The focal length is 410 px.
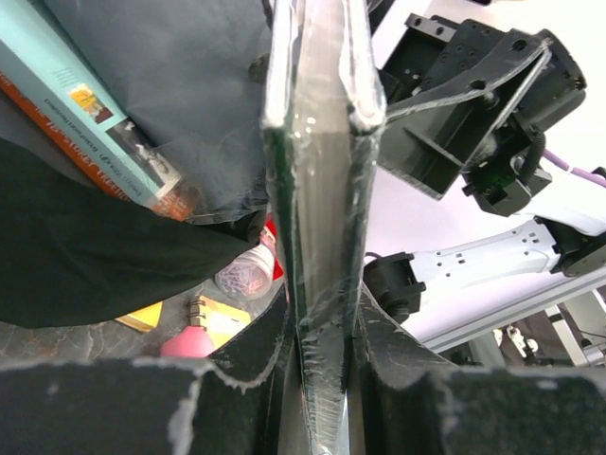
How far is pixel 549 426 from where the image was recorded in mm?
29

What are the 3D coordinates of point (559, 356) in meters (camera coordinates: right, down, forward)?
(0.612, 0.309, 0.929)

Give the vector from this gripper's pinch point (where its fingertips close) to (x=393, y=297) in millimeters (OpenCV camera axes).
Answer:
(110, 72, 378)

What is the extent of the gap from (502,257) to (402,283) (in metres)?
0.139

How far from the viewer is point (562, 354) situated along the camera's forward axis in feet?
3.040

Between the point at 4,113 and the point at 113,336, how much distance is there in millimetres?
174

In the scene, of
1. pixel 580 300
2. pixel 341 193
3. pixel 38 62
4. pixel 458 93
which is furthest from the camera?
pixel 580 300

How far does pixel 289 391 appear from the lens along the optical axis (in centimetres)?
7.4

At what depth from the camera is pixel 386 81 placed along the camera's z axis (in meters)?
0.277

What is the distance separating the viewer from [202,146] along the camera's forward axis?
1.165ft

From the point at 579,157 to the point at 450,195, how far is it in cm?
23.7

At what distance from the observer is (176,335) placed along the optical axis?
36.5cm

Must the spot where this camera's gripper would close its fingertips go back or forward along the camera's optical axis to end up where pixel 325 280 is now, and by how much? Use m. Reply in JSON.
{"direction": "back", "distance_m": 0.072}

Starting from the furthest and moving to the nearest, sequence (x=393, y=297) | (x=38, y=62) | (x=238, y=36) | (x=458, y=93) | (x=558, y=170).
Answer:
1. (x=393, y=297)
2. (x=558, y=170)
3. (x=238, y=36)
4. (x=38, y=62)
5. (x=458, y=93)

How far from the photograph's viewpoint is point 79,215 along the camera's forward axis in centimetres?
29.8

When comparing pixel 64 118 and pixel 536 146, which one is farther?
pixel 536 146

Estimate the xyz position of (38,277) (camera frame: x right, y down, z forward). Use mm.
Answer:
(-161, 30, 259)

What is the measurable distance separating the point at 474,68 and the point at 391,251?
694mm

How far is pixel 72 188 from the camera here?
30.2 cm

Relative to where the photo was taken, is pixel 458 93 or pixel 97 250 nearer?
pixel 458 93

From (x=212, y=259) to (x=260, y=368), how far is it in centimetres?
30.1

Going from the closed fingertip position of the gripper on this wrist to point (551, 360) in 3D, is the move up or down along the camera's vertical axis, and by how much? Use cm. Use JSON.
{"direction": "down", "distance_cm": 30.0}

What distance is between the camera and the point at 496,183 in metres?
0.345

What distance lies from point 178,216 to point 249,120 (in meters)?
0.106

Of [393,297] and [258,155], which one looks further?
[393,297]

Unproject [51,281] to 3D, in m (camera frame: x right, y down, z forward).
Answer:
(-0.157, 0.034, 0.265)

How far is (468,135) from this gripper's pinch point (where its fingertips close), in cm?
13.7
